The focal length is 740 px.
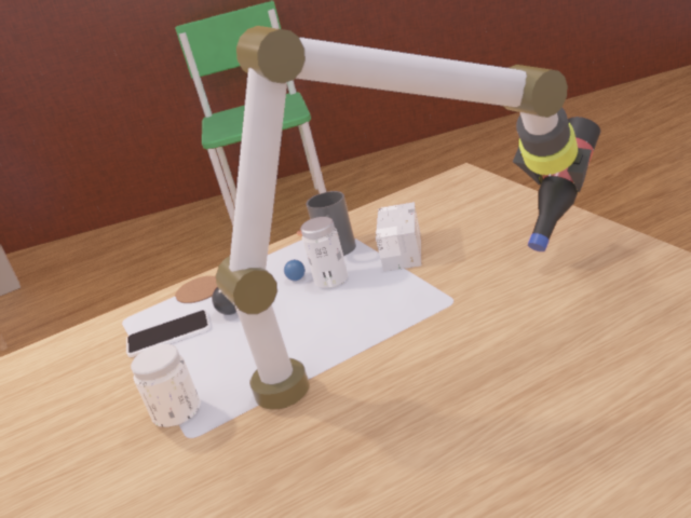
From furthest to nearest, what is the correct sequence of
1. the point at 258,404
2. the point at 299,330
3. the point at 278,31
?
the point at 299,330 → the point at 258,404 → the point at 278,31

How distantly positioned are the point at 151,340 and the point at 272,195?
0.459 m

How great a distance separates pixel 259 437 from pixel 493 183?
787 millimetres

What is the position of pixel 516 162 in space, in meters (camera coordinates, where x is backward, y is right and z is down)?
(-1.147, 0.266, -0.150)

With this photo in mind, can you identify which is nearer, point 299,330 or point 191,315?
point 299,330

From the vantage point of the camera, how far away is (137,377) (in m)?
1.014

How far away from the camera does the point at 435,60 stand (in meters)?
0.937

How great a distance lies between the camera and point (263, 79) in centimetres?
87.9

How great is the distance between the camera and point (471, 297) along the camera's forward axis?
117.0cm

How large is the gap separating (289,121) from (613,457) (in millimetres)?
2250

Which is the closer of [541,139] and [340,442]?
[340,442]

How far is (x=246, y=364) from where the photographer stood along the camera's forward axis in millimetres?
1147

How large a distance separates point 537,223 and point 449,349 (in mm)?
265

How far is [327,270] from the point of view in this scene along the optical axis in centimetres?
127.0

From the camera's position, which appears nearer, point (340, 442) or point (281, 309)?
point (340, 442)

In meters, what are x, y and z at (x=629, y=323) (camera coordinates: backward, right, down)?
(-1.023, 0.395, 0.089)

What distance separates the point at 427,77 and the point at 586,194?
201.3cm

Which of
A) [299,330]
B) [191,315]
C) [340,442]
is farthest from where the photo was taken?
[191,315]

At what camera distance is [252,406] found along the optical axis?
1.050 meters

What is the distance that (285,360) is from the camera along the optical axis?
3.357 feet

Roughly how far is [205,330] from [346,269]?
264 mm

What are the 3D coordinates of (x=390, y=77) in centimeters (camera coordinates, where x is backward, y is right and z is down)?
(-91.7, 5.6, -22.6)

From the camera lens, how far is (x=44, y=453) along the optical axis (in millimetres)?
1064
